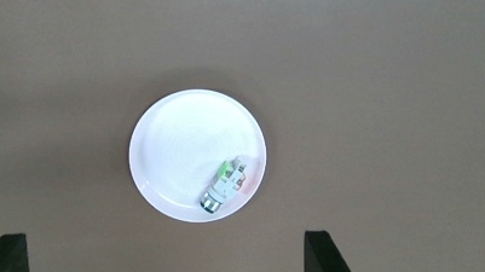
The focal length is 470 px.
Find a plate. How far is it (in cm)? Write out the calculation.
Position in the image: (192, 129)
Edges: (130, 155), (265, 155)
Size in the image = 265 - 130 = 135 px
Actual size ~ 18.3 cm
Distance = focal length * actual size / size in the image = 470 * 18.3 / 135 = 63.7 cm
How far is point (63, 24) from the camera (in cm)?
62.7
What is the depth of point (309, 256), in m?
0.146
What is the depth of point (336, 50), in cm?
62.8
